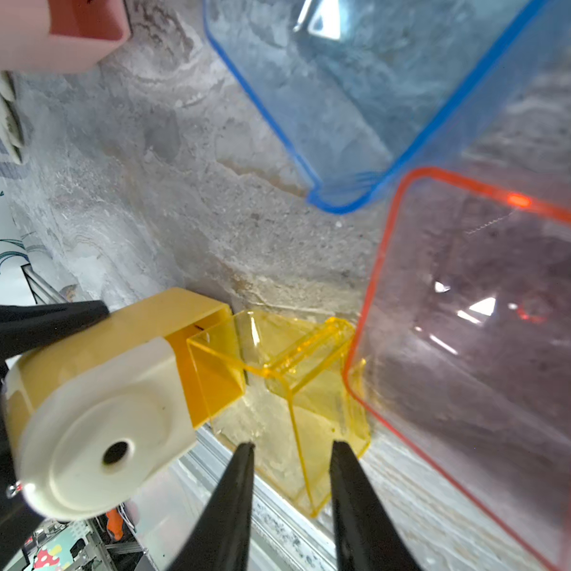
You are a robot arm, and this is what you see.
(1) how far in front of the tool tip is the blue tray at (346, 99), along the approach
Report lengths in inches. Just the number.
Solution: 1.2
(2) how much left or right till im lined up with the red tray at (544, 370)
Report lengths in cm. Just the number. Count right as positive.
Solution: 5.6
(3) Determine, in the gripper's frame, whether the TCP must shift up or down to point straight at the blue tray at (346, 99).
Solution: up
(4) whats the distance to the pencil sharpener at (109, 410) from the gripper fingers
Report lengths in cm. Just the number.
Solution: 6.5
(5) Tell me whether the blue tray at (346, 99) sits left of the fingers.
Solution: No
